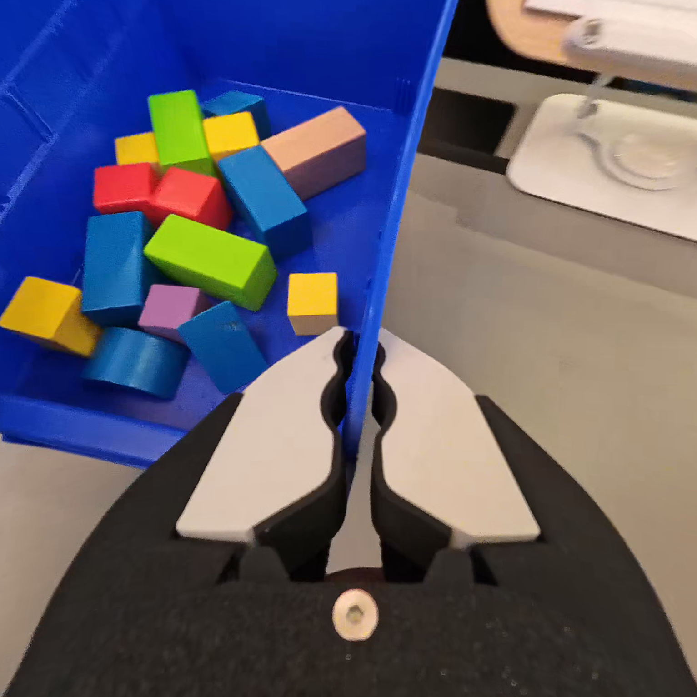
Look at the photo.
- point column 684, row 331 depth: 0.270 m.
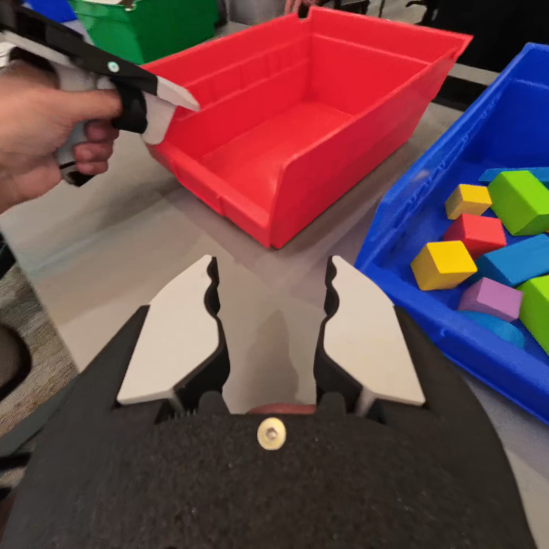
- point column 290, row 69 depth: 0.336 m.
